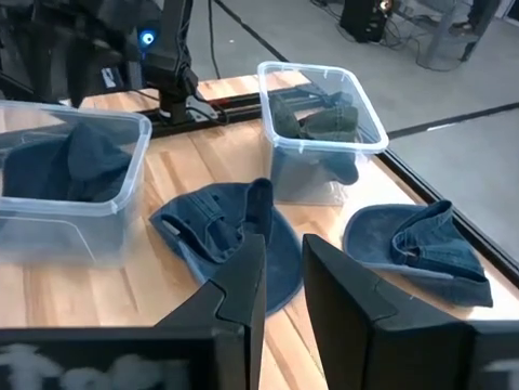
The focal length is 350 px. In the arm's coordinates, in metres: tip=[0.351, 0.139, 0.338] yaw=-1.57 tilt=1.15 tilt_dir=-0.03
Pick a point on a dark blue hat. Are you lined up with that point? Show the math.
Dark blue hat: pixel (226, 234)
Where the gripper would land if lowered straight down: below the image
Gap right in the image ≈ -0.036 m
Gap up in the image ≈ 0.273 m
Image right, in the arm's axes = (cos(yaw), sin(yaw)) = (cos(-1.57), sin(-1.57)) = (0.001, -1.000)
Image up, in the arm's axes = (-sin(yaw), cos(yaw)) = (1.000, 0.001)
Move = gap right × image right + gap up × image up = -0.036 × (0.001, -1.000) + 0.273 × (1.000, 0.001) = (0.273, 0.036) m
Target = tip + move = (0.351, 0.139) + (0.273, 0.036) = (0.624, 0.175) m
Distance to move = √(0.273² + 0.036²) = 0.275 m
Lined up (within 0.02 m)? 0.275 ≥ 0.02, so no
